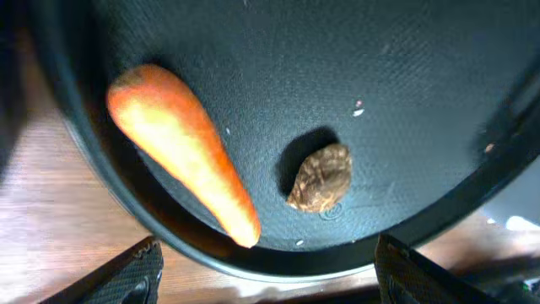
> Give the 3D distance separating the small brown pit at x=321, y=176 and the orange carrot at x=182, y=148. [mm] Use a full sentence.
A straight line from the small brown pit at x=321, y=176 to the orange carrot at x=182, y=148 would be 89 millimetres long.
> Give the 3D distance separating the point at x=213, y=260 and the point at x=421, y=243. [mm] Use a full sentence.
A straight line from the point at x=213, y=260 to the point at x=421, y=243 would be 195 millimetres long.
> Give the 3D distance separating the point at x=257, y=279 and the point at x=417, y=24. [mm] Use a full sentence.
A straight line from the point at x=257, y=279 to the point at x=417, y=24 would be 205 millimetres long.
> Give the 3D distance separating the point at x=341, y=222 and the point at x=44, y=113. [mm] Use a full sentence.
A straight line from the point at x=341, y=222 to the point at x=44, y=113 would be 211 millimetres long.
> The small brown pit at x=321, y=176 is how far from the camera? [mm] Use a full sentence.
The range from the camera to the small brown pit at x=321, y=176 is 173 millimetres.
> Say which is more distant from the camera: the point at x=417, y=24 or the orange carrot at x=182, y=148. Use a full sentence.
Measured from the camera, the farther of the point at x=417, y=24 and the orange carrot at x=182, y=148 is the point at x=417, y=24.
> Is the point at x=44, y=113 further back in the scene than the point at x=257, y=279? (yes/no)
No
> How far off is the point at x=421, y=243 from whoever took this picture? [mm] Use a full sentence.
In this image, the depth of the point at x=421, y=243 is roughly 257 millimetres.
